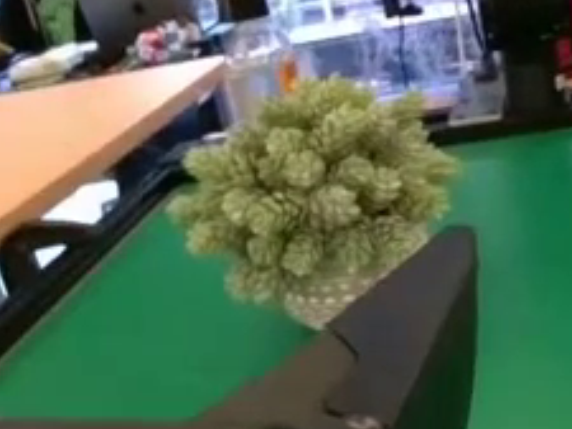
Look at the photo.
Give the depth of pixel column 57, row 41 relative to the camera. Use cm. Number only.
293.5

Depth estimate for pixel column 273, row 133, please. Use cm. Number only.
45.3

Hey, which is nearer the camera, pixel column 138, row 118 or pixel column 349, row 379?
pixel column 349, row 379

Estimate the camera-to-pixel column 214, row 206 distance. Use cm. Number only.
46.3

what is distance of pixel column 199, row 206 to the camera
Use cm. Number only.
47.3

